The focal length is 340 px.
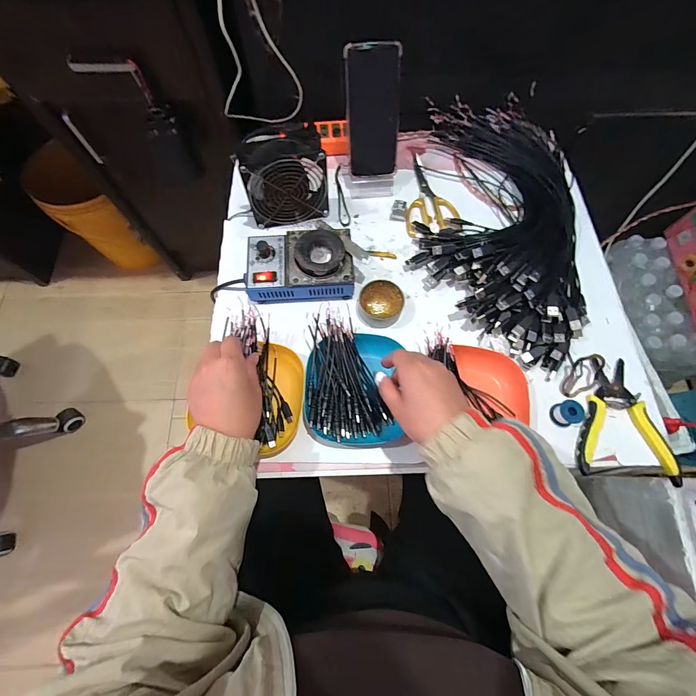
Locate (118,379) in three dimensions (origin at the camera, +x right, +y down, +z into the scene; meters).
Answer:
(-0.663, 0.090, 0.973)

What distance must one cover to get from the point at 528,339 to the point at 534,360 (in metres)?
0.033

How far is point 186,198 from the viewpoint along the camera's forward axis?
758mm

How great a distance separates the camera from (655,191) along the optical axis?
0.727m

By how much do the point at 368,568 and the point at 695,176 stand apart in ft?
3.440

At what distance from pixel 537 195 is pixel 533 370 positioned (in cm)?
27.6

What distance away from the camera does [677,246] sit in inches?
32.77

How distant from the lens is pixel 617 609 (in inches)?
9.82

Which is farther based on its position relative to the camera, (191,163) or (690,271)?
(690,271)

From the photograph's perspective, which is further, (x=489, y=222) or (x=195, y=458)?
(x=489, y=222)

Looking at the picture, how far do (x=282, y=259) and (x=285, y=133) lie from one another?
0.886ft

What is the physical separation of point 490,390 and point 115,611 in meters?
0.444

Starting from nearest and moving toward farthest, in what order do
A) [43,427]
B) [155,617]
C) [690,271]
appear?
[155,617] < [690,271] < [43,427]

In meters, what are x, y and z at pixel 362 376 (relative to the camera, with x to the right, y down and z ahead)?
(0.019, 0.037, 0.437)

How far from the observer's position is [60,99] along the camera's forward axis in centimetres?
56.7

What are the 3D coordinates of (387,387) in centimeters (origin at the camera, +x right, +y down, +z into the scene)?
(4.3, 4.3, 36.5)

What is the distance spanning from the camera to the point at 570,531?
0.269 m

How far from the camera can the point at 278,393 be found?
44.2cm

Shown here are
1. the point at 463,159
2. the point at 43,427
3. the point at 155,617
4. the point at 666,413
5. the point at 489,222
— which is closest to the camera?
the point at 155,617

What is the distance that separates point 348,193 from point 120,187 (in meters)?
0.549

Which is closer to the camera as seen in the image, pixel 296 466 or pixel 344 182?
pixel 296 466

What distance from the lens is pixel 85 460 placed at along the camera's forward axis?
919 mm

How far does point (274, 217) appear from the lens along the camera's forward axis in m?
0.529
